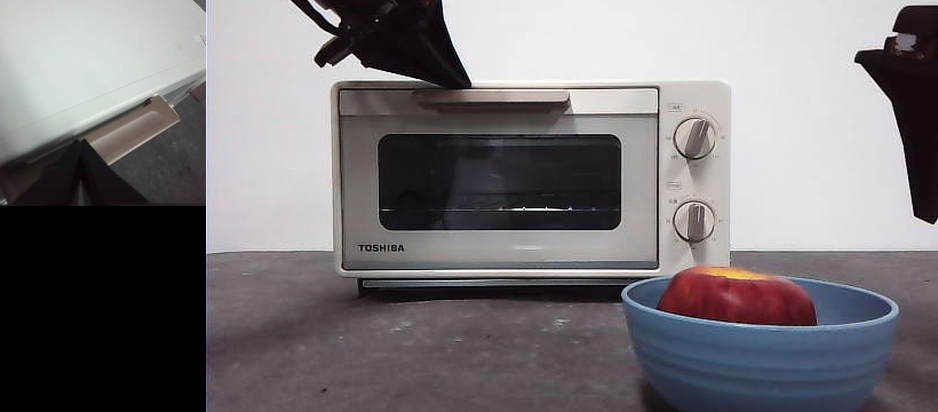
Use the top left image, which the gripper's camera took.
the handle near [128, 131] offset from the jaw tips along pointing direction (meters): 0.024
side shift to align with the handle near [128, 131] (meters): right by 0.033
